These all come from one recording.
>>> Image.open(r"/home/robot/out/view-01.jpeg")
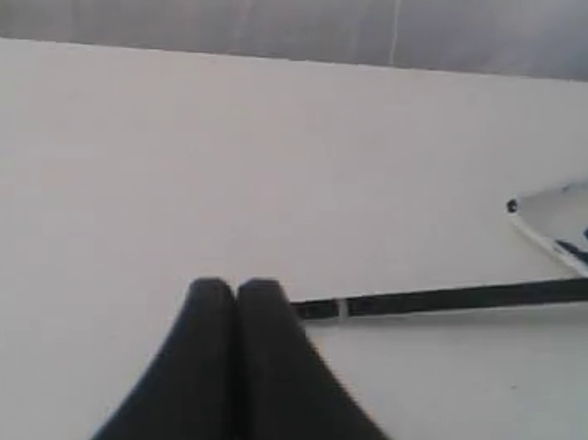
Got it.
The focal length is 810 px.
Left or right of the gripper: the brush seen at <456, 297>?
Right

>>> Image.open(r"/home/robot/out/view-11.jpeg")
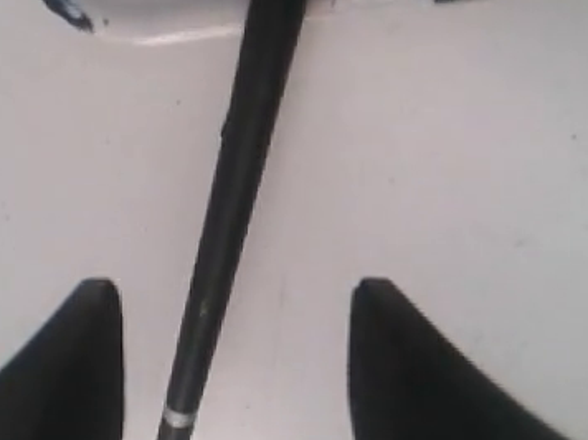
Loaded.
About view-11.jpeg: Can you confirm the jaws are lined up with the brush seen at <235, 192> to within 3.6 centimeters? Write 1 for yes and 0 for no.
1

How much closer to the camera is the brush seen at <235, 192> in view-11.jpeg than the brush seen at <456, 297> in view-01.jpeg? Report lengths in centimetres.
21.7 centimeters

